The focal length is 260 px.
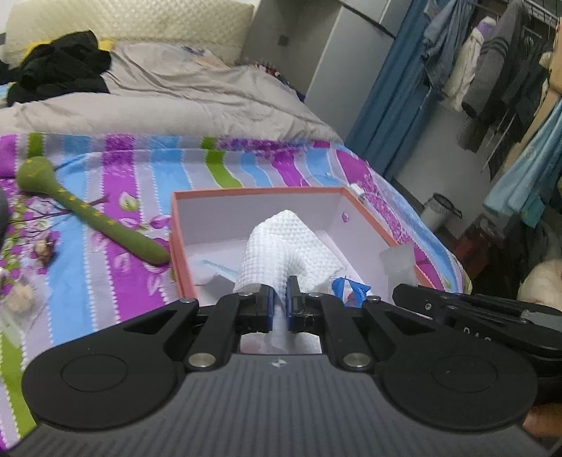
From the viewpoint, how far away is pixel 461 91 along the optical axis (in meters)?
1.150

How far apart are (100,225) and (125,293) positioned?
0.432 ft

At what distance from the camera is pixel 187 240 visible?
0.427 meters

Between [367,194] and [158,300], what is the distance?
639 millimetres

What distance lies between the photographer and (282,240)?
0.181 metres

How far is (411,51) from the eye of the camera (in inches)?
67.55

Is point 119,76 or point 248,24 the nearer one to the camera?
point 119,76

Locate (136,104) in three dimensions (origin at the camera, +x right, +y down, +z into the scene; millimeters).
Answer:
(-374, -301, 565)

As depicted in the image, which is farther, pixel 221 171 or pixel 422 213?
pixel 422 213

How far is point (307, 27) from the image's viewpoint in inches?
64.44

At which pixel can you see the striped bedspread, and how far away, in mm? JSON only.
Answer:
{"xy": [116, 253], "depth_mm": 365}

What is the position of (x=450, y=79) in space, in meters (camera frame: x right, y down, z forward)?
(0.984, -0.809, 1.119)

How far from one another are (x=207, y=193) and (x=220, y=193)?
0.071 feet

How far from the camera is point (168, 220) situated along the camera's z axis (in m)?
0.455

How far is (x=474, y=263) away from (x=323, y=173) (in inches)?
50.61

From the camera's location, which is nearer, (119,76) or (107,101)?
(107,101)

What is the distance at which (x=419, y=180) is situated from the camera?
2.133 meters

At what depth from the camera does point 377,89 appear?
206.9 centimetres
